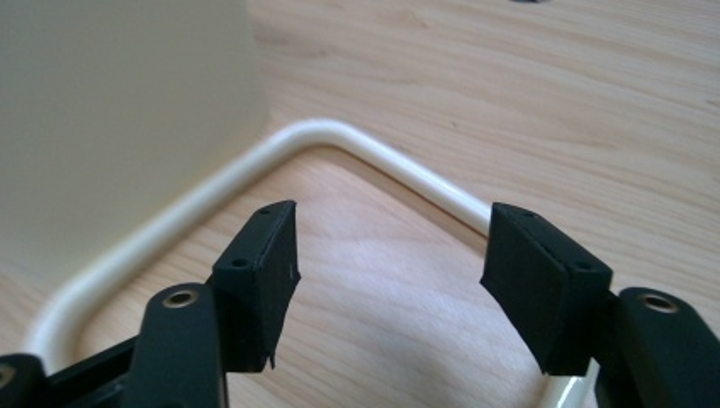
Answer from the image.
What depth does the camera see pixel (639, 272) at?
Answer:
6.0 inches
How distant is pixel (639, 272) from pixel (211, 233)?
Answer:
7.3 inches
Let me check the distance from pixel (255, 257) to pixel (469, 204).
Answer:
4.8 inches
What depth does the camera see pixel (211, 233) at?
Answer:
6.6 inches
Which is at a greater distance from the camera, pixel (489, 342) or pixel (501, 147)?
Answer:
Pixel (501, 147)
